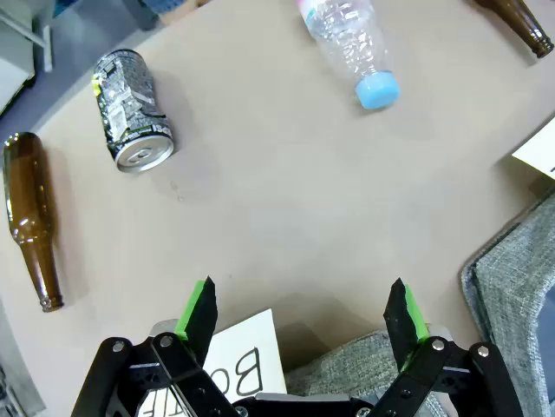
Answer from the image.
[request] Along the camera's viewing axis, how much farther is the point at [222, 16] than the point at [386, 286]?
A: 45 mm B: 22 mm
[reply] A
[request] how far away is the point at [444, 142] from the camera in this shot
A: 374 mm B: 228 mm
[reply] B
[request] How far away does the point at [452, 60] sit from the point where this was shot?
A: 232 mm B: 365 mm
[reply] A
